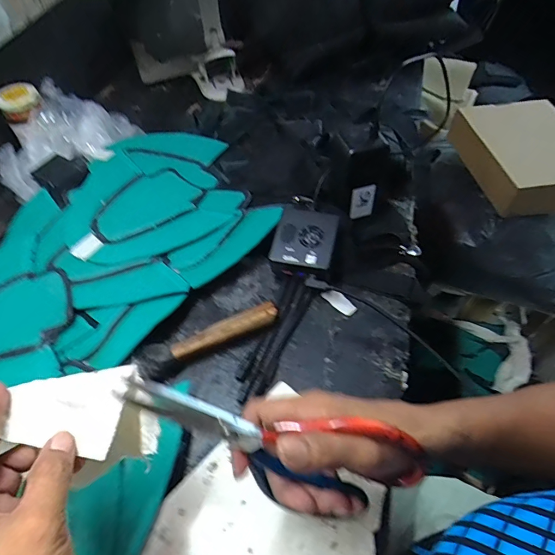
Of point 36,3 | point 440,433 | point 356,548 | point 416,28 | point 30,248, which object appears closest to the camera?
point 440,433

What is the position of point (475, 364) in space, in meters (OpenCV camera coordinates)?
(0.424, 0.186, 0.879)

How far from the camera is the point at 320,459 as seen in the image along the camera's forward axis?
8.66 inches

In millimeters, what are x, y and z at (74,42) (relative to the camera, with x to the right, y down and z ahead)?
(-358, -414, 724)

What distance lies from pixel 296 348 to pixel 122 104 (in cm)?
61.5

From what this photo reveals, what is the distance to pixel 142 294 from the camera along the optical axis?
1.574 ft

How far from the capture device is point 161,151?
63.9 centimetres

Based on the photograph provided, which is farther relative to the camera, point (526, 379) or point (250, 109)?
point (526, 379)

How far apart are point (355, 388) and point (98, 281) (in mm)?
322

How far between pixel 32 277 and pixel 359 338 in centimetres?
39.3

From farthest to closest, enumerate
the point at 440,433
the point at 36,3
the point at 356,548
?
the point at 36,3
the point at 356,548
the point at 440,433

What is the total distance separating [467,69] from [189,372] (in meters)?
1.139

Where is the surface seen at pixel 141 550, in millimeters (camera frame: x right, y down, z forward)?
(-111, 223, 335)

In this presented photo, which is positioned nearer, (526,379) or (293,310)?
(293,310)

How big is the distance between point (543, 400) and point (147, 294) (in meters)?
0.399

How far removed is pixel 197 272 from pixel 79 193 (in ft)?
0.703

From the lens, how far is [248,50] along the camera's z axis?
85.5cm

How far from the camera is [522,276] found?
0.808 meters

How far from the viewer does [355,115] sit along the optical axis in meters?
0.665

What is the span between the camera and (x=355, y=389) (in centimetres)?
43.5

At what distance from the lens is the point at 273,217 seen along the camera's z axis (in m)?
0.526

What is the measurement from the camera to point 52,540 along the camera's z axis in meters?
0.195

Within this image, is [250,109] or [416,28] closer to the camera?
[250,109]
